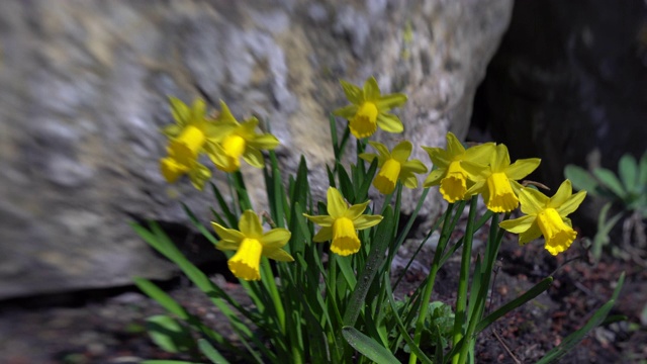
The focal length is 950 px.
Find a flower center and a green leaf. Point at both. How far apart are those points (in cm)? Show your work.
Flower center: at (555, 231), depth ≈ 62.1 cm
Green leaf: at (515, 303), depth ≈ 65.1 cm
Offset in the image plane ≈ 5.6 cm
Depth offset = 65.1 - 62.1 = 3.0 cm
Total distance = √(offset in the image plane² + depth offset²) = √(5.6² + 3.0²) = 6.4 cm
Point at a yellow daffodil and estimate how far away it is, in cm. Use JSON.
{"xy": [547, 217], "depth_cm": 62.5}
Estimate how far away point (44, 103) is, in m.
0.71
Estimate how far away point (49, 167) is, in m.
0.72
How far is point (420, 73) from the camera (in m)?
0.96
